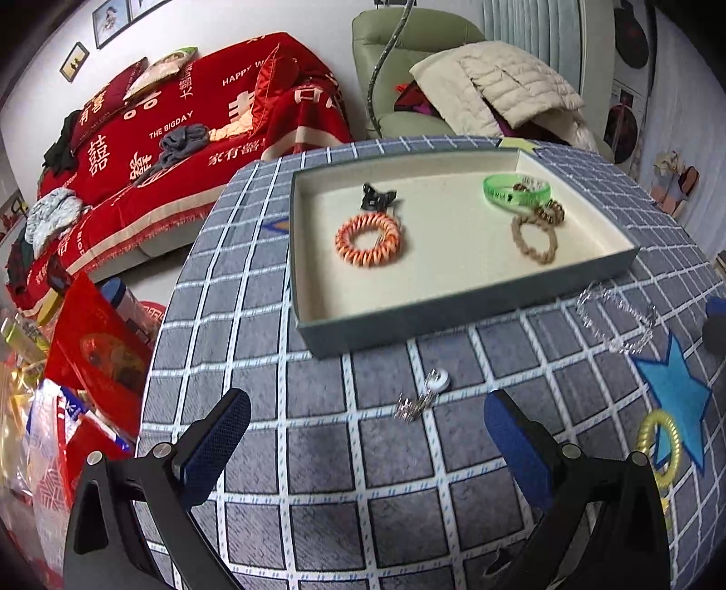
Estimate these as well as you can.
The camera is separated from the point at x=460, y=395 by 0.14 m.
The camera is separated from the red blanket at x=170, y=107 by 0.94 m.
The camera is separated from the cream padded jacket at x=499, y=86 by 0.48 m.
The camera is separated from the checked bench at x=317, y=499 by 0.11 m.
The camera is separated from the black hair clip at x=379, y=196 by 0.24 m.
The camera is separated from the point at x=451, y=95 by 0.58 m.
